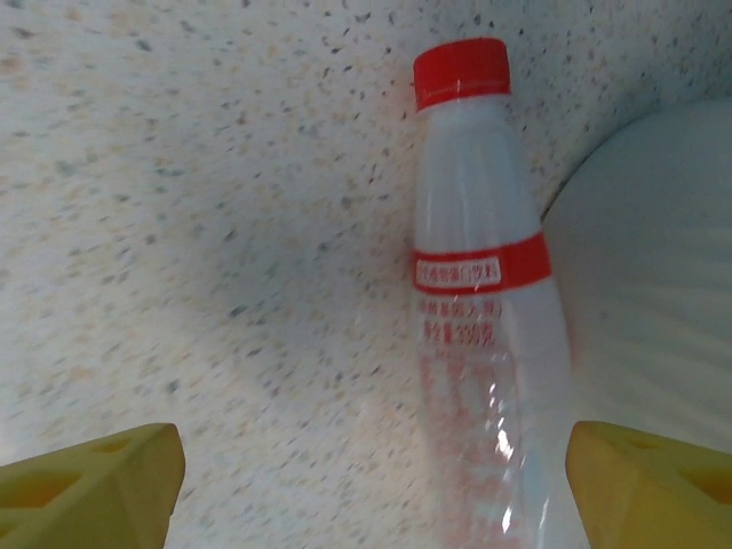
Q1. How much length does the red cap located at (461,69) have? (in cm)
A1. ~2.9cm

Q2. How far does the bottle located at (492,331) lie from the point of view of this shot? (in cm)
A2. ~13.8cm

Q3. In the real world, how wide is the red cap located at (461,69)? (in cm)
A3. ~1.6cm

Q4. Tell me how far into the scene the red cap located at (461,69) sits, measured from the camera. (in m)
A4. ~0.133m

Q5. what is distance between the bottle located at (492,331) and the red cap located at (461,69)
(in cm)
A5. ~8.0cm

